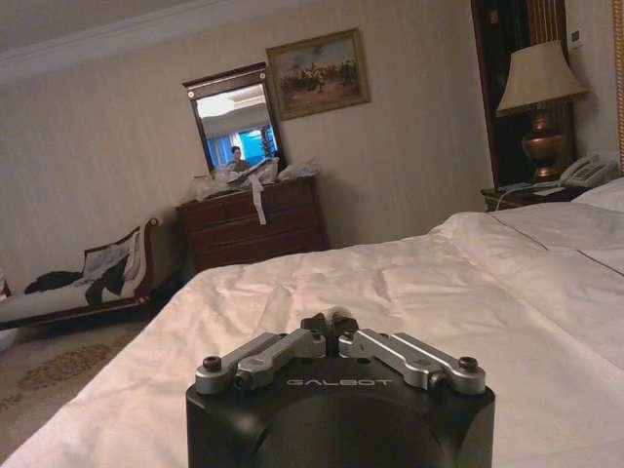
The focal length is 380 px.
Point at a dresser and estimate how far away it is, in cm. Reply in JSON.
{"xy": [253, 224], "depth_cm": 315.5}
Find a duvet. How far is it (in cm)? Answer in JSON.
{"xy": [409, 283], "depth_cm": 111.5}
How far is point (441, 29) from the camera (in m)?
3.268
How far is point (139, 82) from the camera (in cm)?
344.4
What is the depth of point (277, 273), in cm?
149.0
